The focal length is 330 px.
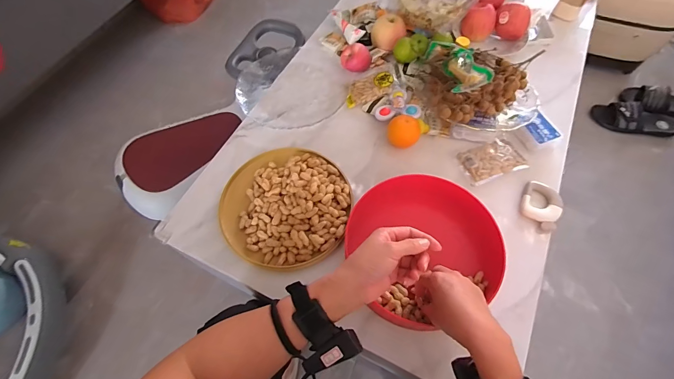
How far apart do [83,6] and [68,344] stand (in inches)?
41.50

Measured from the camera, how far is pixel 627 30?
113.8cm

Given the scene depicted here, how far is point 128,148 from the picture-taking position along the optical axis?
0.865 meters

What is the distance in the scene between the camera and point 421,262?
0.427m

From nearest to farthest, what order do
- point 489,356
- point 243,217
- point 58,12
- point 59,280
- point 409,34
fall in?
point 489,356, point 243,217, point 409,34, point 59,280, point 58,12

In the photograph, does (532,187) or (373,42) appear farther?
(373,42)

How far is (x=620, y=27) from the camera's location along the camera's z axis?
3.714 ft

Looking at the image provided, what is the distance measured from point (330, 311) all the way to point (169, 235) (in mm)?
352

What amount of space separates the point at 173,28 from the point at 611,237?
6.090 feet

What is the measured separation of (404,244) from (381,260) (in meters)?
0.040

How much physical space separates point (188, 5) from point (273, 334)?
1575mm

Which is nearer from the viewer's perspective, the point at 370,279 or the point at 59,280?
the point at 370,279

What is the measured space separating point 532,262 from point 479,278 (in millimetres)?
110

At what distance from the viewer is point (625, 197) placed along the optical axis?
1.156m

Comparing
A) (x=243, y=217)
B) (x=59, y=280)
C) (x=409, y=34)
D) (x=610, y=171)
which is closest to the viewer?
(x=243, y=217)

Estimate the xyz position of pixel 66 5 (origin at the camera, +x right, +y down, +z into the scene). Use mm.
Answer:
(-862, -586, 1044)

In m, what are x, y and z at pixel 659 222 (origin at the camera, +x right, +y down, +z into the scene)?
(1.060, 0.109, 1.079)

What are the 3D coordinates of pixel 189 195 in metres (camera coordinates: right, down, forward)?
(-0.276, 0.012, 0.615)

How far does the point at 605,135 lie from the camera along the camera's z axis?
1.196 meters

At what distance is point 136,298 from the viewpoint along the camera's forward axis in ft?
2.830

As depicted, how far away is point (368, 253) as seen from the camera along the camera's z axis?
1.303 ft

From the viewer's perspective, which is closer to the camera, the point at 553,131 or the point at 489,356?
the point at 489,356

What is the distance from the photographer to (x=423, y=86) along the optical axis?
0.736 meters
